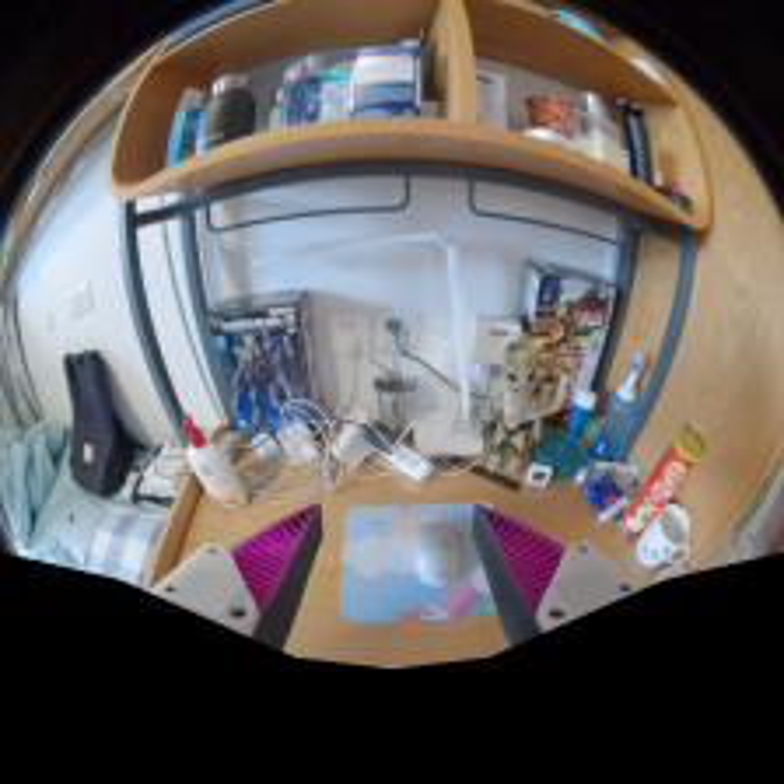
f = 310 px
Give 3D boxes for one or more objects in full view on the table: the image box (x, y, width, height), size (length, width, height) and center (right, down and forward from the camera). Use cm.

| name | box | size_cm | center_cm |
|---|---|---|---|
| white power strip | [382, 444, 52, 36] | [8.2, 4.3, 4.9] | [3.4, 13.8, 54.8] |

